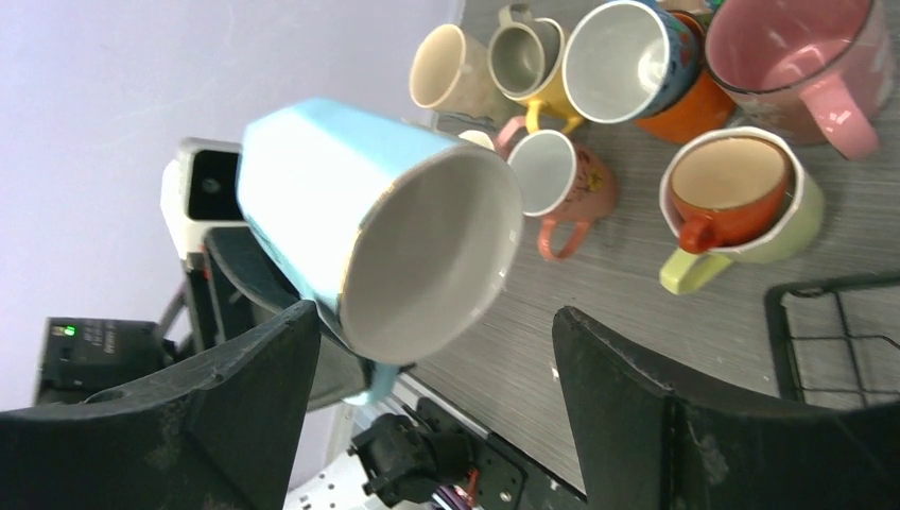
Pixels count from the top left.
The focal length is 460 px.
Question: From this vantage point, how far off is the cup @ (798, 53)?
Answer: 35.5 cm

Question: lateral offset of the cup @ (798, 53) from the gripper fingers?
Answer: 28.1 cm to the right

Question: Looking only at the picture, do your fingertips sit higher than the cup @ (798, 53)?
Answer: no

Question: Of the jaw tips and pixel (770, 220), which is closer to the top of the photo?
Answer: pixel (770, 220)

